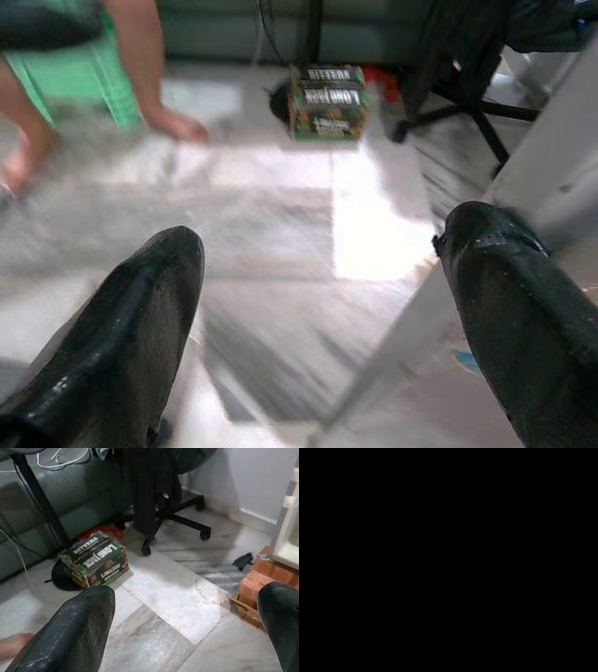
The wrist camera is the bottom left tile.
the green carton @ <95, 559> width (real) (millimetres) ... 253
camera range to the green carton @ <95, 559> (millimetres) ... 983
